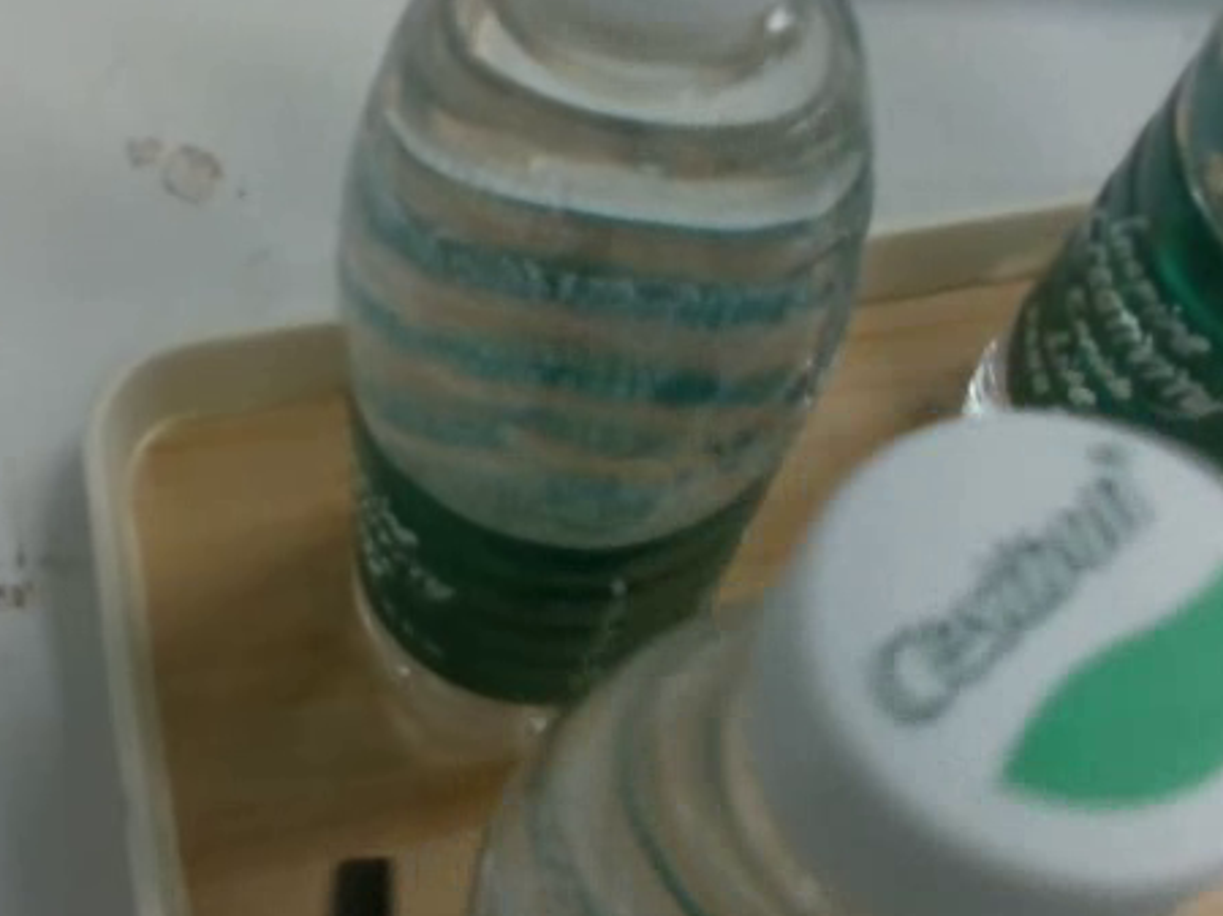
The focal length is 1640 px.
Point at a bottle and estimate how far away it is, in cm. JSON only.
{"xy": [607, 207], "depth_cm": 15.9}
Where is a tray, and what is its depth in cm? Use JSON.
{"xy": [267, 759], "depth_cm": 29.0}
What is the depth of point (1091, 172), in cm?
34.0
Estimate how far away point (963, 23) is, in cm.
35.2
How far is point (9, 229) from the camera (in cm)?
32.8
